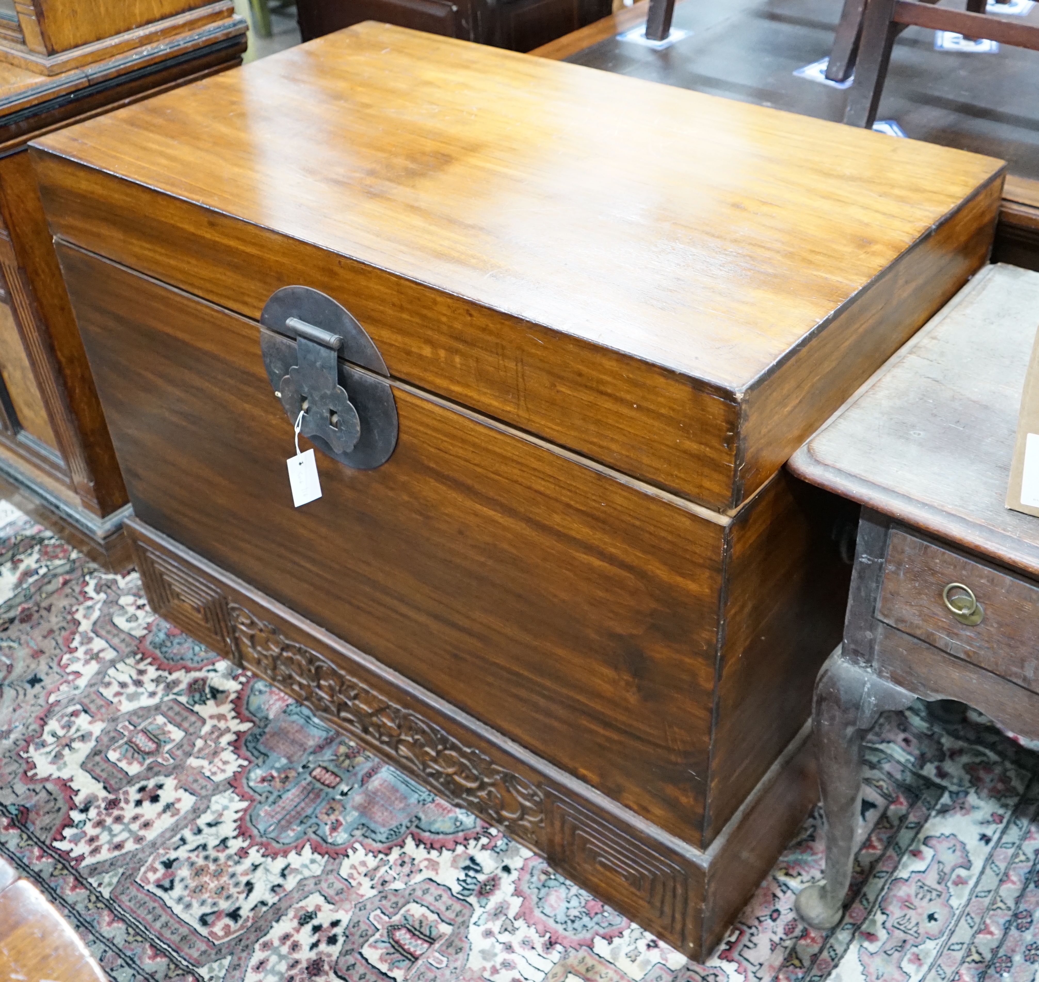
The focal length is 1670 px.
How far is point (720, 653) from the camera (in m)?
1.655
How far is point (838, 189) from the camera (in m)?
1.769
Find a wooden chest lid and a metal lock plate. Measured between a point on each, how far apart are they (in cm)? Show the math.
Wooden chest lid: at (544, 234), depth ≈ 173.1 cm
Metal lock plate: at (328, 376), depth ≈ 180.3 cm
Offset across the image ≈ 27.1 cm
Depth offset = 180.3 − 173.1 = 7.2 cm
Straight-line distance = √(offset across the image² + depth offset²) = √(27.1² + 7.2²) = 28.0 cm
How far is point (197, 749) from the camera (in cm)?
221.0
